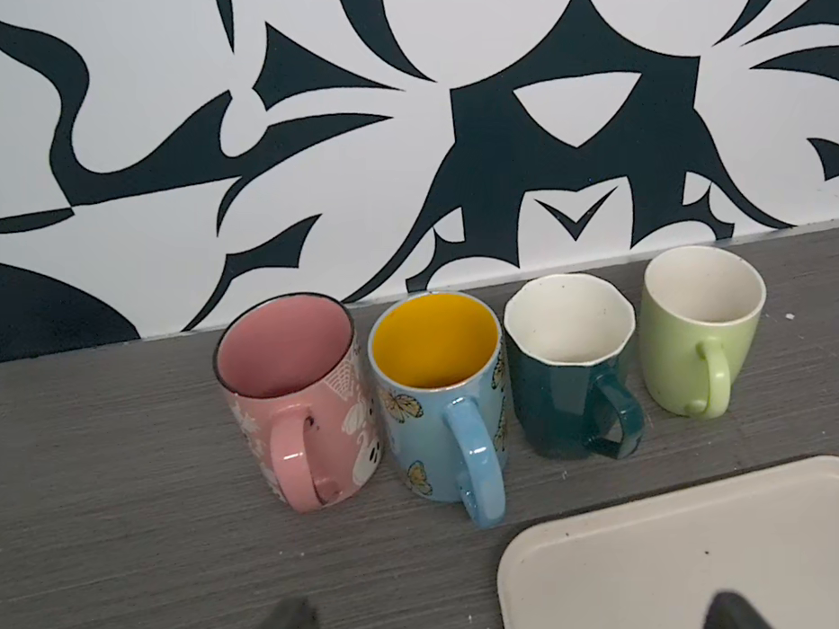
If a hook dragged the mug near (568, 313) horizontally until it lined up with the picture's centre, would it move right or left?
left

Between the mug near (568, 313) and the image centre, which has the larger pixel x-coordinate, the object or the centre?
the object

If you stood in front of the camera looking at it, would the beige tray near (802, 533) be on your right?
no

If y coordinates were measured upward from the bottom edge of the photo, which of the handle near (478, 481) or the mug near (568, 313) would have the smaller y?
the handle

